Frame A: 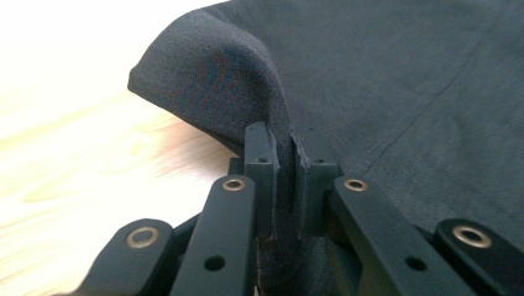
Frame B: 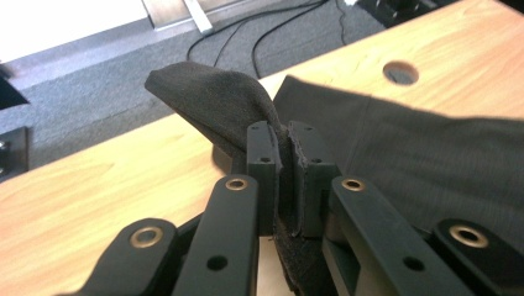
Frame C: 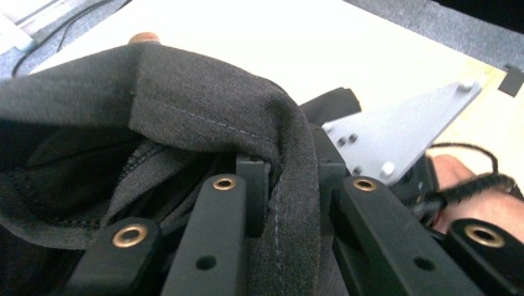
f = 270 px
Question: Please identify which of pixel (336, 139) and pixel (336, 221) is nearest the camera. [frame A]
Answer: Pixel (336, 221).

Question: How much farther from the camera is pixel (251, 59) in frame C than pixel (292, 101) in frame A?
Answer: 19.3 cm.

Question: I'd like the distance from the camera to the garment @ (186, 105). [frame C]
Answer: Approx. 9.1 cm.

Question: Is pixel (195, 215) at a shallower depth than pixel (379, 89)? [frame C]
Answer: Yes.

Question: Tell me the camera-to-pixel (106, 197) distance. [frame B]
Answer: Approx. 30.7 cm.

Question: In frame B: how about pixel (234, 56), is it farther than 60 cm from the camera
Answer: Yes.

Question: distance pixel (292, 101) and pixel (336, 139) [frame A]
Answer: Approx. 3.7 cm.

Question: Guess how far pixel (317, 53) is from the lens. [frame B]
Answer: Approx. 128.3 cm.

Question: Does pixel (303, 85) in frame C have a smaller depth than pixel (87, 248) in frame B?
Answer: No.

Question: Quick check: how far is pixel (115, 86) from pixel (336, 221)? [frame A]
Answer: Approx. 16.1 cm.

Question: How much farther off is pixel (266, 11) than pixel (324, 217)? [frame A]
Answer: Approx. 10.5 cm.

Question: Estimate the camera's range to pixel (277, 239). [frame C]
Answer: Approx. 8.2 cm.

